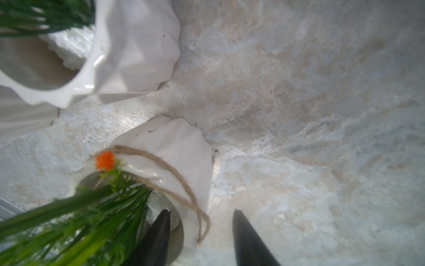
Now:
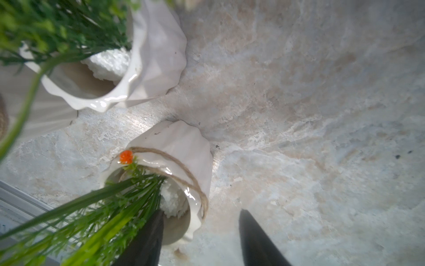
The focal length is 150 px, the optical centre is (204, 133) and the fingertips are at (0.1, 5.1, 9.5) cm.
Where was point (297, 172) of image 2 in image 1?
[309, 181]
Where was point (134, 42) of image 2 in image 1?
[98, 10]
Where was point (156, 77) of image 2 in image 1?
[137, 64]
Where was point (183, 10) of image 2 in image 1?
out of view
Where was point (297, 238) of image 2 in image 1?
[308, 256]
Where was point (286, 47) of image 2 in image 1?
[299, 32]
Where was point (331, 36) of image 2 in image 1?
[354, 18]
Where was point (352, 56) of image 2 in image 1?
[380, 43]
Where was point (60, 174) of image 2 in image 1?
[42, 180]
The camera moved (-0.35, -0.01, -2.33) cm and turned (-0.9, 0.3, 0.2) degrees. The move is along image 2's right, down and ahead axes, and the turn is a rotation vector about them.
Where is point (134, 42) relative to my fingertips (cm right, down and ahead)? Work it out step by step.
Match in image 1: (98, 10)
Lens distortion: small
Without the rotation = (98, 10) rotated by (0.9, -0.3, -0.2) degrees = (95, 6)
Parallax in x = 95 − 134 = -39 px
Pixels from centre = 95 − 204 = -109 px
Depth = (focal length × move right − pixels from centre × move ahead) ÷ parallax = (150 × (-0.35) − (-109) × (-2.33)) ÷ (-39) = (-52.5 − 253.97) ÷ (-39) = -306.47 ÷ (-39) = 7.9 cm
Right of the camera ≈ -3.7 cm
Down from the camera ≈ -4.4 cm
Offset = (right, down, depth) − fingertips = (-3.7, -4.4, 7.9) − (0.1, 5.1, 9.5) = (-3.8, -9.5, -1.6) cm
If I closed now, would that point be between the fingertips? no
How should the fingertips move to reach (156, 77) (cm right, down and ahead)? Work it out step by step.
Match in image 1: (137, 64)
Lens distortion: small
Without the rotation = (137, 64) rotated by (0.9, -0.3, -0.2) degrees = (135, 61)
Parallax in x = 135 − 156 = -21 px
Pixels from centre = 135 − 204 = -69 px
Depth = (focal length × move right − pixels from centre × move ahead) ÷ parallax = (150 × (-0.35) − (-69) × (-2.33)) ÷ (-21) = (-52.5 − 160.77) ÷ (-21) = -213.27 ÷ (-21) = 10.2 cm
Right of the camera ≈ -3.3 cm
Down from the camera ≈ -3.6 cm
Offset = (right, down, depth) − fingertips = (-3.3, -3.6, 10.2) − (0.1, 5.1, 9.5) = (-3.4, -8.7, 0.7) cm
If I closed now, would that point be between the fingertips? no
